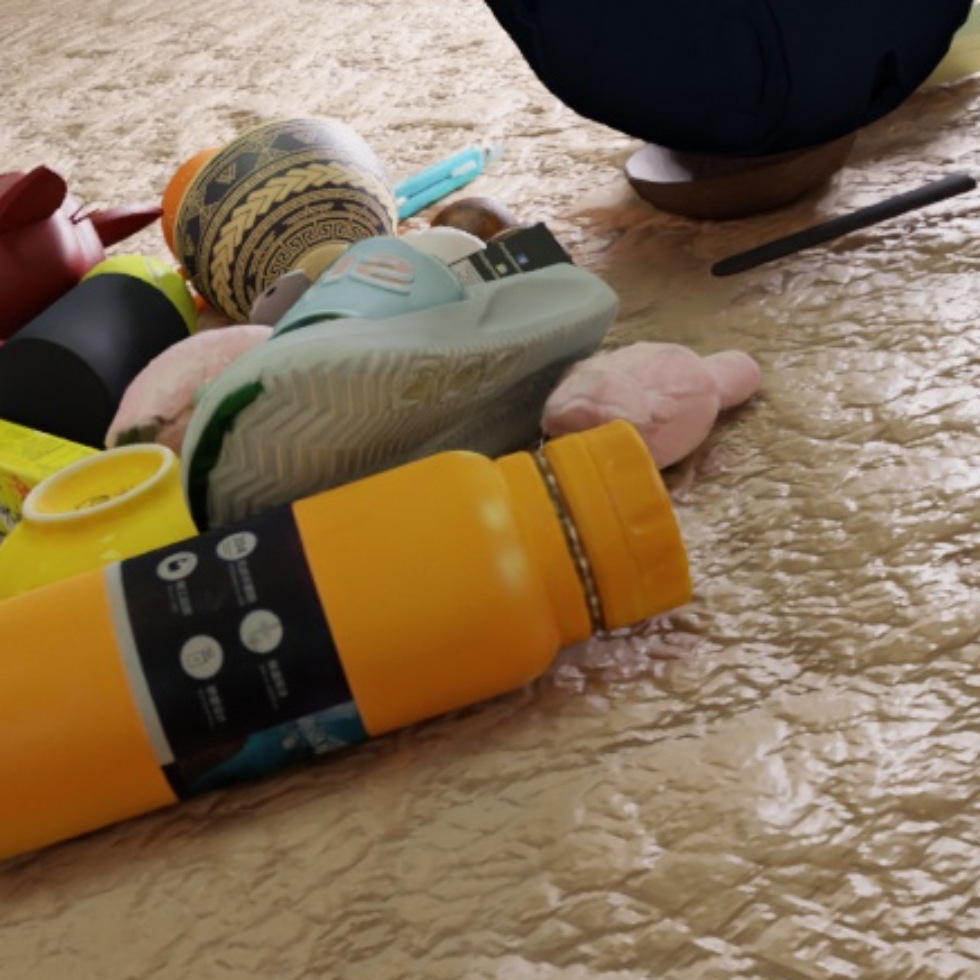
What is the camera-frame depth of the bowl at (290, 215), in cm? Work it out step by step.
Edges: (180, 267), (372, 149)
Physical span across the line of sight ~ 11.1 cm
Span in pixels = sqrt((372 - 180)**2 + (267 - 149)**2) = 225 px
Focal length ~ 2060 px
Distance from the camera = focal length * physical span / span in pixels = 2060 * 11.1 / 225 = 101.6 cm
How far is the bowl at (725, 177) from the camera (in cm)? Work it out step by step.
Edges: (623, 169), (846, 159)
Physical span across the line of sight ~ 11.0 cm
Span in pixels = sqrt((846 - 623)**2 + (169 - 159)**2) = 223 px
Distance from the camera = focal length * physical span / span in pixels = 2060 * 11.0 / 223 = 101.6 cm
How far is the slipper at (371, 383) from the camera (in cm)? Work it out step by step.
Edges: (190, 416), (618, 308)
Physical span across the line of sight ~ 15.7 cm
Span in pixels = sqrt((618 - 190)**2 + (416 - 308)**2) = 441 px
Distance from the camera = focal length * physical span / span in pixels = 2060 * 15.7 / 441 = 73.3 cm
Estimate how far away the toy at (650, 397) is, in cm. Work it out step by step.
Edges: (562, 378), (750, 398)
Physical span across the line of sight ~ 6.9 cm
Span in pixels = sqrt((750 - 562)**2 + (398 - 378)**2) = 189 px
Distance from the camera = focal length * physical span / span in pixels = 2060 * 6.9 / 189 = 75.2 cm
